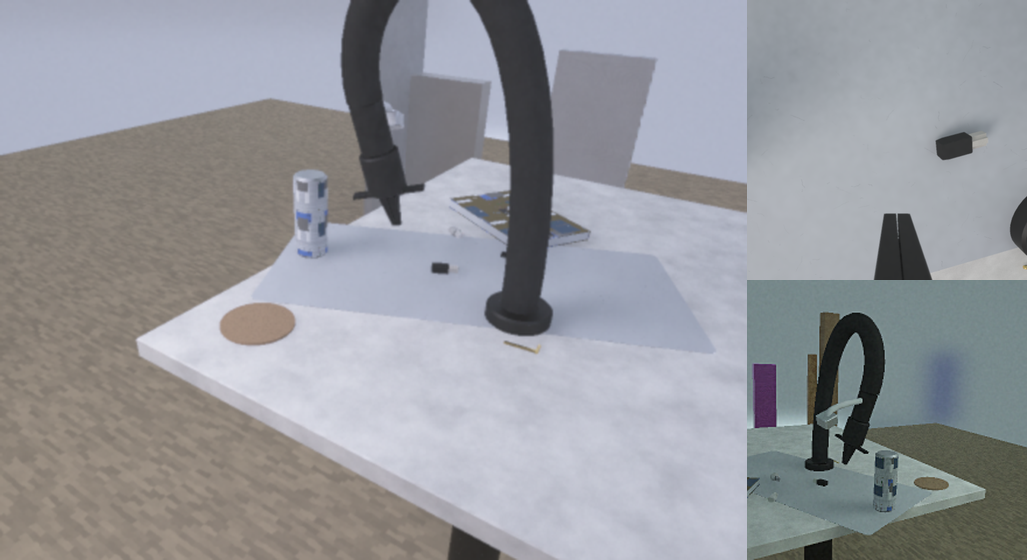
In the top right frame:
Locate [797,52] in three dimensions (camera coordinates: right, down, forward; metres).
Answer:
(-0.060, -0.058, 0.174)

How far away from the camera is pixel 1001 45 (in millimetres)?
212

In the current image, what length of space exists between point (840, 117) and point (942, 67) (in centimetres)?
8.7

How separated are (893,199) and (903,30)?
0.140 meters

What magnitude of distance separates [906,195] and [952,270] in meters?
0.119

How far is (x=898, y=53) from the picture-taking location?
19.2 centimetres

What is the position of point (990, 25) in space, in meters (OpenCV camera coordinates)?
(0.079, -0.087, 0.204)

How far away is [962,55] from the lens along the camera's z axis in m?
0.206

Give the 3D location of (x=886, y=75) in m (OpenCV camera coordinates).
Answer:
(0.000, -0.048, 0.195)

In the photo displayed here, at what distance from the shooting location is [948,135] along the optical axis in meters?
0.228

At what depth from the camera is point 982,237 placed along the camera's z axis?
0.283 meters

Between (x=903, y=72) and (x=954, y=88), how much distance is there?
0.046 metres

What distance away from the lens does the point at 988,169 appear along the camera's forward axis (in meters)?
0.252

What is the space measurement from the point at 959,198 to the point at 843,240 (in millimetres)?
115

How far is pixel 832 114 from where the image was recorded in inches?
7.67

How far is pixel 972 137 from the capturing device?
0.732ft

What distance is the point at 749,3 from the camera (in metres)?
0.157
